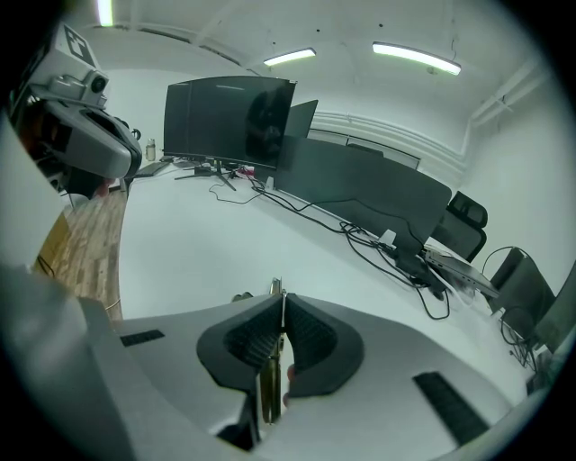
<question>Given 30 inches, is the surface at x=287, y=221 nearer the camera than that?
[A] No [B] Yes</question>
<answer>B</answer>
<question>How far is the surface at x=203, y=126 from me, looking through this camera?
[A] 8 inches [B] 17 inches</question>
<answer>B</answer>
<question>Range to the surface at x=384, y=137?
[A] 50 inches [B] 16 inches [C] 89 inches [D] 28 inches</question>
<answer>C</answer>
<question>is the surface at x=242, y=247 more distant from the lens than the surface at x=210, y=140
[A] No [B] Yes</question>
<answer>A</answer>
<question>The surface at x=210, y=140 and the surface at x=203, y=126: distance?
[A] 3 inches [B] 1 inch</question>
<answer>A</answer>
<question>What's the camera's distance to the surface at x=247, y=113?
[A] 17 inches [B] 27 inches [C] 10 inches [D] 6 inches</question>
<answer>A</answer>
<question>Find the distance between the surface at x=320, y=178 and the camera.
[A] 10 inches [B] 38 inches [C] 19 inches [D] 74 inches</question>
<answer>C</answer>
